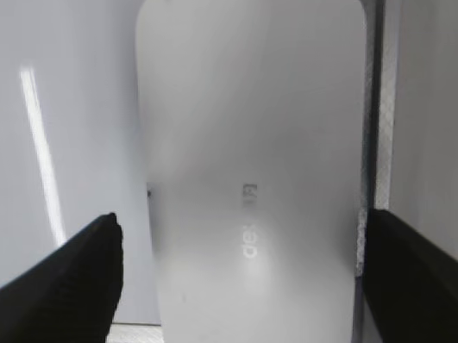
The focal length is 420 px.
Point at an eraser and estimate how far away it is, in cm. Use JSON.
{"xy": [252, 159], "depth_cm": 11.8}
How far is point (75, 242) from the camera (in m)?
0.097
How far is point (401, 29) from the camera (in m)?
0.136
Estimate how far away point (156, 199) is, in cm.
12.4
